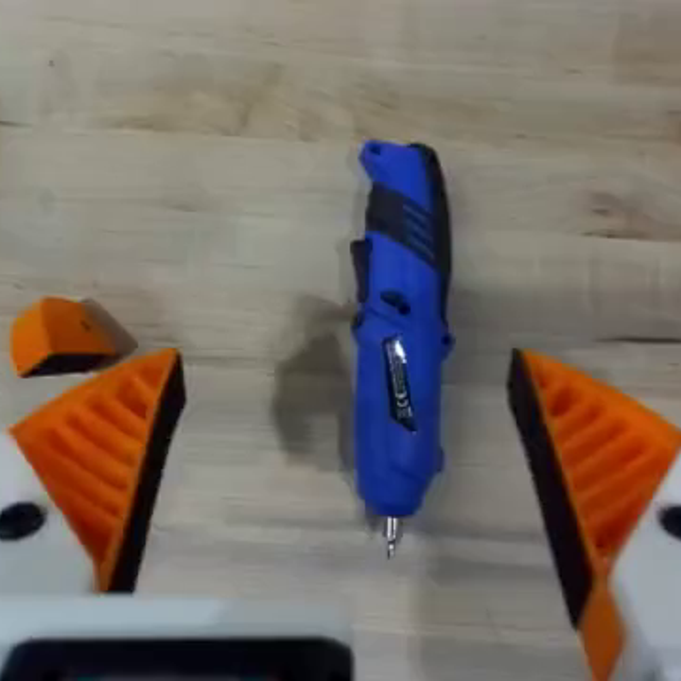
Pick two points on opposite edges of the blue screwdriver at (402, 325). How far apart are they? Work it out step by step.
Physical span ≈ 20.1 cm
Endpoints: (399, 144), (406, 516)
Span in the image = √((406 - 399)² + (516 - 144)²) = 372 px
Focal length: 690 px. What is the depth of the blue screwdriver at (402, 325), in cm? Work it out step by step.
Distance from the camera = focal length × physical span / span in the image = 690 × 20.1 / 372 = 37.3 cm
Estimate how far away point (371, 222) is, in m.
0.378
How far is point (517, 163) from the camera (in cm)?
41.0
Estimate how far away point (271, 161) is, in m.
0.411
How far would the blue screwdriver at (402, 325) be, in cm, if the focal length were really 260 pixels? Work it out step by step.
Distance from the camera = focal length × physical span / span in the image = 260 × 20.1 / 372 = 14.0 cm
